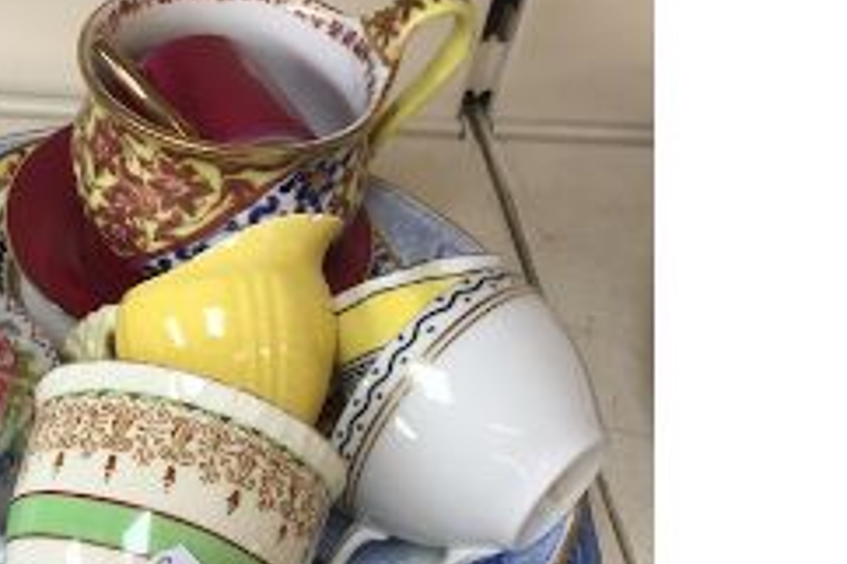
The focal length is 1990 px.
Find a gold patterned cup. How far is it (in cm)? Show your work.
Location: (246, 176)
Edge pixels: (75, 180), (470, 15)
Span in the image = √((470 − 75)² + (180 − 15)²) = 428 px
True span ≈ 11.9 cm
Distance = focal length × true span / span in the image = 1990 × 11.9 / 428 = 55.3 cm
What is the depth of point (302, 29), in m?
0.580
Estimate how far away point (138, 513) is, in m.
0.476
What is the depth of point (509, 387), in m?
0.497
